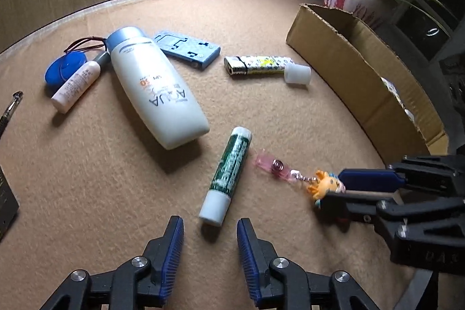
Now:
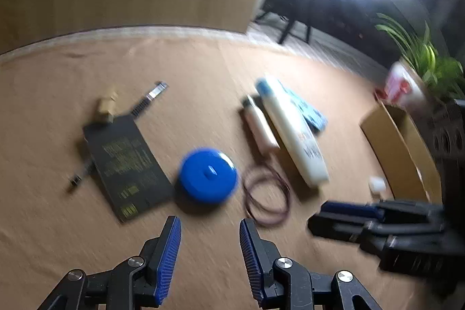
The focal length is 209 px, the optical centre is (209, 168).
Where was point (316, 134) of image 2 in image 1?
[202, 69]
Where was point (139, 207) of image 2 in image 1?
[1, 228]
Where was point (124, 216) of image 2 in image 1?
out of view
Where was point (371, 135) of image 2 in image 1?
[305, 50]
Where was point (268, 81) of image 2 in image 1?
[117, 34]
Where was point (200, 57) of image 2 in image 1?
[63, 43]
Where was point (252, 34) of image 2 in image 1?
out of view
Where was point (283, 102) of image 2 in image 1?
[128, 49]
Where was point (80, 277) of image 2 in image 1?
on the gripper
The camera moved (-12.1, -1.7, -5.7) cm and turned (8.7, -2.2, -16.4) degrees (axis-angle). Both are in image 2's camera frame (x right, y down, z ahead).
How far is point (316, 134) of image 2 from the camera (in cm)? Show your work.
Match in image 1: (202, 69)
Lens distortion: too large to triangulate
Depth ≈ 25.6 cm
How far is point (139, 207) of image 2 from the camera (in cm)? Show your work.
Match in image 1: (1, 228)
Lens distortion: too large to triangulate
Depth ≈ 16.0 cm
